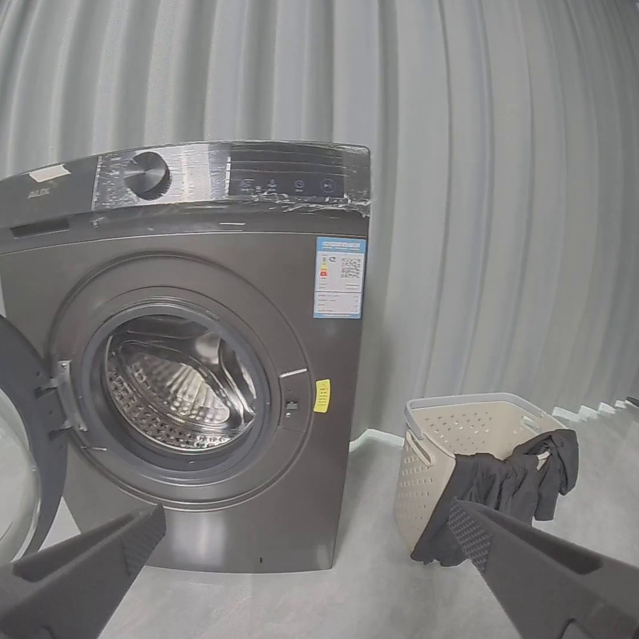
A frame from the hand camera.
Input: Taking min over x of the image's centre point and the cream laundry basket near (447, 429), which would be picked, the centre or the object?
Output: the centre
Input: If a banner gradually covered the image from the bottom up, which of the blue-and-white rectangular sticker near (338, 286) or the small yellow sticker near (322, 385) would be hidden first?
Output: the small yellow sticker
